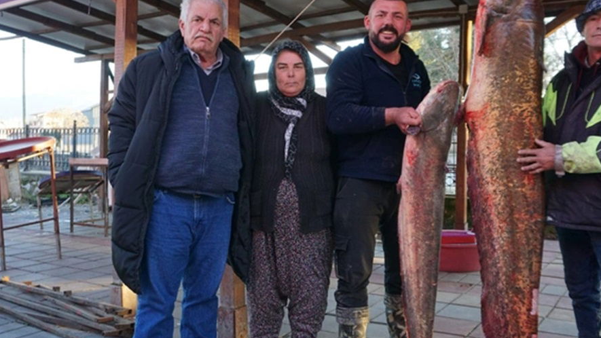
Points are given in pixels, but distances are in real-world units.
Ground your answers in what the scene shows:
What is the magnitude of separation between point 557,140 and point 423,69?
0.86m

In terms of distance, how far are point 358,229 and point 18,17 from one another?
7872mm

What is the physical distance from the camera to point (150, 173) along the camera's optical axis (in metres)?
2.66

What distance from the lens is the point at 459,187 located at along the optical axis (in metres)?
7.46

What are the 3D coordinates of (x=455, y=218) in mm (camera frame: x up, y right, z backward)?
(-656, 2076, -7542)

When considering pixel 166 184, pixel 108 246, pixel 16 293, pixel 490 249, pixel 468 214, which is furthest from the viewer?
pixel 468 214

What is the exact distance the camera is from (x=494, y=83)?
2301 millimetres

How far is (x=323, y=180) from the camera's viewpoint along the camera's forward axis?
310 cm

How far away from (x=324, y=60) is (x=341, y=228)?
19.5 feet

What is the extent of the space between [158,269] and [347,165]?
1.09 metres

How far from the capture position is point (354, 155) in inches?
116

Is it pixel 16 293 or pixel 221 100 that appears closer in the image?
pixel 221 100

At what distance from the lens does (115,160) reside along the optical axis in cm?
276

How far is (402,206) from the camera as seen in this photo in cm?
254

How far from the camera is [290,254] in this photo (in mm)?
3189

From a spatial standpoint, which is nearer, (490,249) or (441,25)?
(490,249)

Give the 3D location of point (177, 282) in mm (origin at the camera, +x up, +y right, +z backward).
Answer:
(-573, -620, -2864)

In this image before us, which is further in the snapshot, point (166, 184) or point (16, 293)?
point (16, 293)

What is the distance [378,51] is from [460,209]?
491cm

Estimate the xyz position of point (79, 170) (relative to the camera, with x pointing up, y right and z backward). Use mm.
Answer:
(-13, -3996, -10165)

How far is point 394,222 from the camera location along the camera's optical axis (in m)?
3.09

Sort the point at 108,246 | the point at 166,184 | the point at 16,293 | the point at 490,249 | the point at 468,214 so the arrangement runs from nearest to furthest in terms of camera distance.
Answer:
the point at 490,249
the point at 166,184
the point at 16,293
the point at 108,246
the point at 468,214

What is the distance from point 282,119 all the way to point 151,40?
23.7 ft
